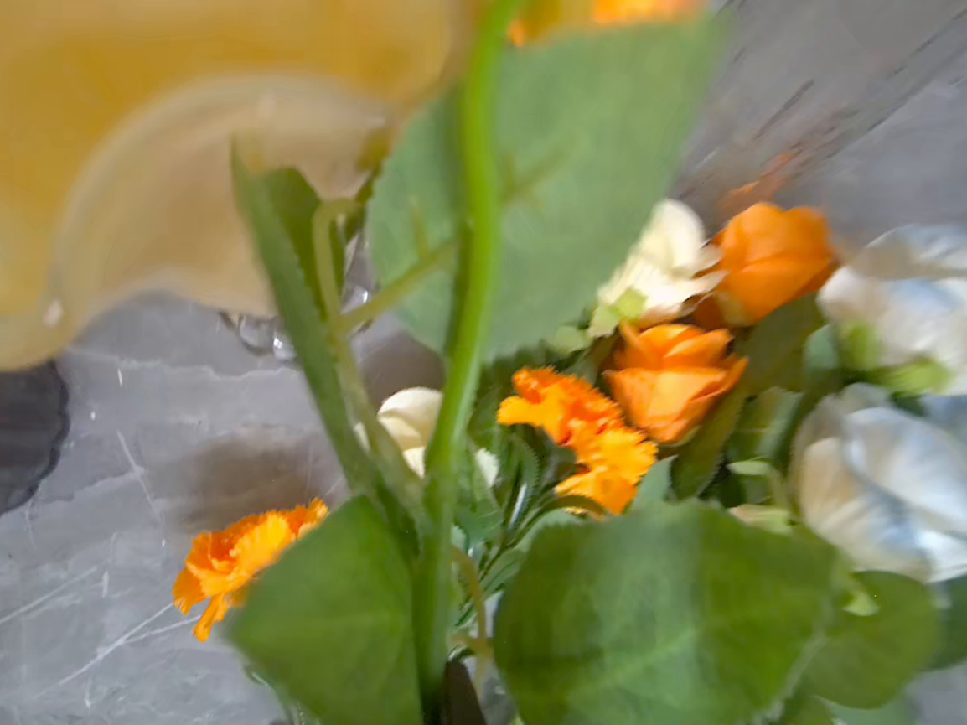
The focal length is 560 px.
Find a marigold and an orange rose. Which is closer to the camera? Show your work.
Marigold: pixel (559, 404), depth ≈ 22.9 cm
Orange rose: pixel (777, 265), depth ≈ 26.3 cm
Compare the depths: 22.9 < 26.3
Answer: marigold
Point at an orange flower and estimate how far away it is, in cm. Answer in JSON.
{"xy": [671, 376], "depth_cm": 24.9}
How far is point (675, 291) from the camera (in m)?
0.26
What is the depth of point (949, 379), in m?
0.20
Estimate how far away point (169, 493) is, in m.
0.29
